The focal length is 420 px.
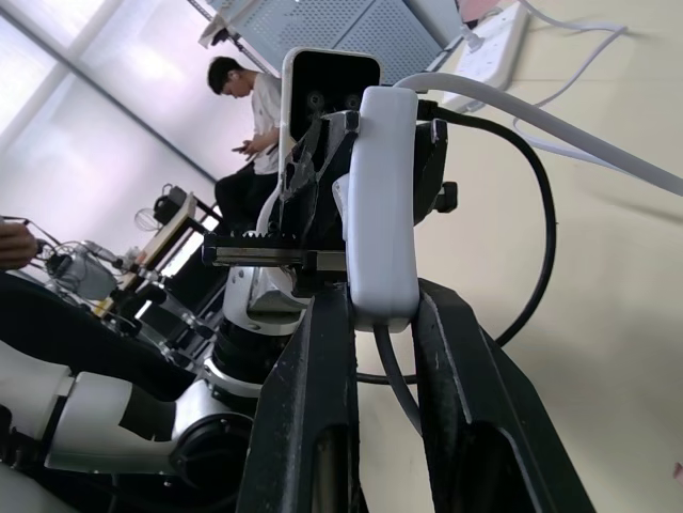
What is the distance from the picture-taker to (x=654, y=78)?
0.322 m

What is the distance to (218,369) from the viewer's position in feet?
1.019

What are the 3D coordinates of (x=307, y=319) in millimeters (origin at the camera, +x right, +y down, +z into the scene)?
(-5, 11, 77)

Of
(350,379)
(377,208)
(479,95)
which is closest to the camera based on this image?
(350,379)

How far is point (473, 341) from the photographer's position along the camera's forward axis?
0.228 feet

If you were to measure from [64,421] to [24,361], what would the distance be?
0.056m

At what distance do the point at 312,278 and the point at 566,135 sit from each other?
0.103 m

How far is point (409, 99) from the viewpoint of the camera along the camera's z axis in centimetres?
10.1

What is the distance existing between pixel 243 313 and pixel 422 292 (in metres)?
0.211

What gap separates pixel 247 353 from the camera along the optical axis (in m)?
0.300

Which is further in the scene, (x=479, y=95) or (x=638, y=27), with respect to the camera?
(x=638, y=27)

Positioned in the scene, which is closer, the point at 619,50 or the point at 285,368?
the point at 285,368

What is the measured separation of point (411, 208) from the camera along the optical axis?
9.2 centimetres

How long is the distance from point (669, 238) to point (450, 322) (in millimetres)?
243

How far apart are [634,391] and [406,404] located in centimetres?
18.2

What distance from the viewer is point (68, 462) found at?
0.277 metres

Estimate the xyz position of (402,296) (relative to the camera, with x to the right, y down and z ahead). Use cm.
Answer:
(1.3, 0.8, 8.4)

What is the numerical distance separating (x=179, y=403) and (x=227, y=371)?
0.201ft

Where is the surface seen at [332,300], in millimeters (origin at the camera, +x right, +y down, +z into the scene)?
(-1, 9, 81)

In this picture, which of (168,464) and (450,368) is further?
(168,464)

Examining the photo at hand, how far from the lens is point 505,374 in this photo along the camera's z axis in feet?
0.215

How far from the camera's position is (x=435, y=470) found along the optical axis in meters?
0.070

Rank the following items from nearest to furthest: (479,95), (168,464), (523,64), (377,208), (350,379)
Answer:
(350,379) → (377,208) → (479,95) → (168,464) → (523,64)
